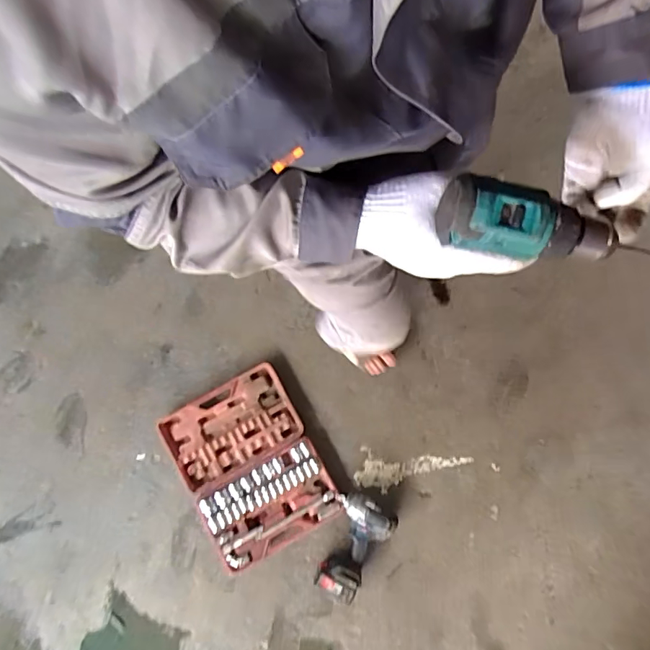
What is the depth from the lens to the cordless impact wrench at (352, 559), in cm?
130.2
